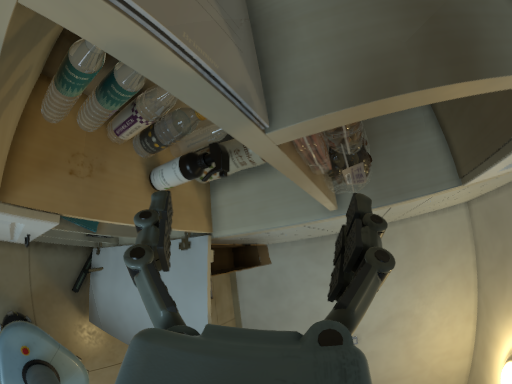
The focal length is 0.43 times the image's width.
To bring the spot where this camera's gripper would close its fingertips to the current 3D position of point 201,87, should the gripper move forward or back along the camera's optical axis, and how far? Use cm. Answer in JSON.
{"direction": "back", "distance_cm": 4.9}

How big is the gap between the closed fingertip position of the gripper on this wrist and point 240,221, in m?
0.496

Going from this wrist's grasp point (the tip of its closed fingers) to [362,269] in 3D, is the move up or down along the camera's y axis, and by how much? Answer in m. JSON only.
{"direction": "down", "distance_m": 0.017}

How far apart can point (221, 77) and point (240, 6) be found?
0.150m

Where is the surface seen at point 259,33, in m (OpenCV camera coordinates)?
(0.003, -0.153, 0.175)

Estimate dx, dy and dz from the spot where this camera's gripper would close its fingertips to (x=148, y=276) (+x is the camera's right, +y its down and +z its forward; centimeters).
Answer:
(-4.6, 2.2, -6.6)

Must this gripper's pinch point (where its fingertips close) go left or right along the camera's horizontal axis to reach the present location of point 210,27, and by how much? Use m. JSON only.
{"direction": "left", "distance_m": 0.027}

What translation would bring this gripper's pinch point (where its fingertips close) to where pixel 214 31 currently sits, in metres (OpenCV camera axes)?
(-0.025, -0.103, -0.045)

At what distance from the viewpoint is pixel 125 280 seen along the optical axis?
787 mm

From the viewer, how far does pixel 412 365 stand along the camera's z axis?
1.225 metres

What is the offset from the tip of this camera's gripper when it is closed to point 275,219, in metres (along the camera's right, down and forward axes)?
(0.050, 0.060, 0.439)

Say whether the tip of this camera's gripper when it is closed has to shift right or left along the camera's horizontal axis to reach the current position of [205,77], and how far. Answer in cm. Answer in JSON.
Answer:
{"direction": "left", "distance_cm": 2.5}

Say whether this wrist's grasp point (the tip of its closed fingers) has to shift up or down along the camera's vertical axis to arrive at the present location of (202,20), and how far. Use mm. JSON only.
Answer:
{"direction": "up", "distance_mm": 103}

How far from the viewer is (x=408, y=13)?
109mm

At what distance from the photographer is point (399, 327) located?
1.412 metres

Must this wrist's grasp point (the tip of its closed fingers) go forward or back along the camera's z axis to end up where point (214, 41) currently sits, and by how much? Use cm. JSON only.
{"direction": "back", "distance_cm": 4.8}

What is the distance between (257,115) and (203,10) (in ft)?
0.241

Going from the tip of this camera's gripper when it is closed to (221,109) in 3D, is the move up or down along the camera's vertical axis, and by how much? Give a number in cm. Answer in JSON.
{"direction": "up", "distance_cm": 5.9}

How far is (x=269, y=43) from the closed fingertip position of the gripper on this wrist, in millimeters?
147

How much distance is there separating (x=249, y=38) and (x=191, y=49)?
11.4cm
